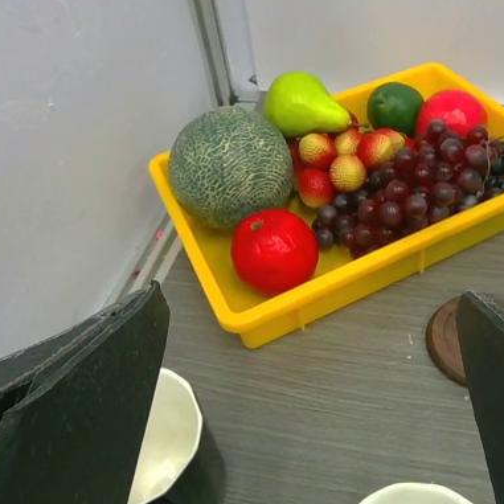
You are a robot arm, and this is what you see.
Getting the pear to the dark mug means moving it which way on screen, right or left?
left
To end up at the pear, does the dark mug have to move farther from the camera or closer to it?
farther
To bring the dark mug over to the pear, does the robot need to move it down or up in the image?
up
